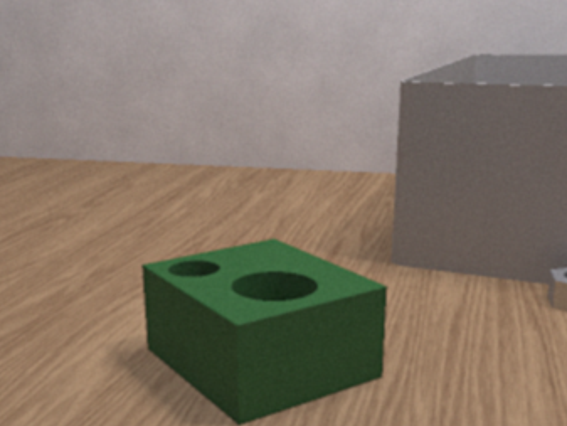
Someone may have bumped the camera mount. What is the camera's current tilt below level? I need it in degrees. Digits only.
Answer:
15
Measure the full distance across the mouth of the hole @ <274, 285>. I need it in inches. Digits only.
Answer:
1.9
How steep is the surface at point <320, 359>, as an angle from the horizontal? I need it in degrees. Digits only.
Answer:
90
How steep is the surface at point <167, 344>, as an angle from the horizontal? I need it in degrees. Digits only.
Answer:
90
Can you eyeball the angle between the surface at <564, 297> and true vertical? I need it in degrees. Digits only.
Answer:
0
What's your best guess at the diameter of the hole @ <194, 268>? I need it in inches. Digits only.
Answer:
1.2
